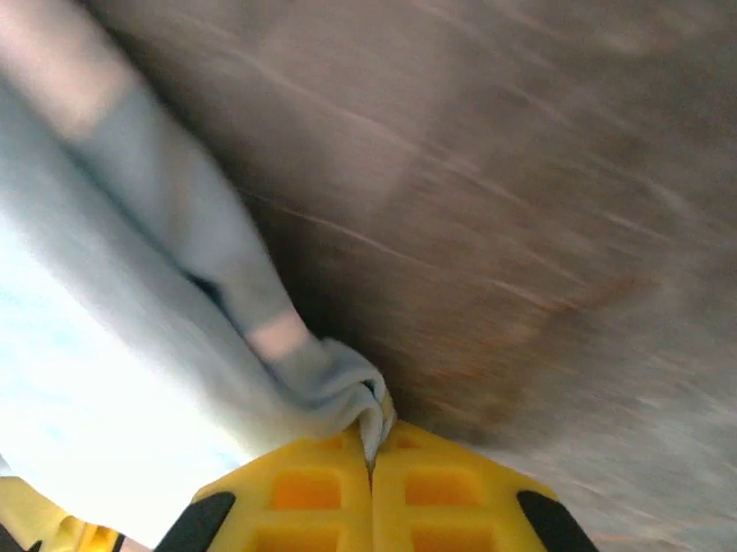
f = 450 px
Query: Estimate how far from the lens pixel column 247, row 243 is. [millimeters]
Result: 66mm
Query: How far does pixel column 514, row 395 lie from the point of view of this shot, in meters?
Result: 0.073m
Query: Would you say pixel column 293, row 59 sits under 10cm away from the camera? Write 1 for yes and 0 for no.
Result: 1
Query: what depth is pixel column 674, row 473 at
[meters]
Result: 0.071m
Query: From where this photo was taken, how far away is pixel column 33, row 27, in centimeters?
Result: 5.3cm
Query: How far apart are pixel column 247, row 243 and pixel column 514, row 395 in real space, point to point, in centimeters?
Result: 4.8cm
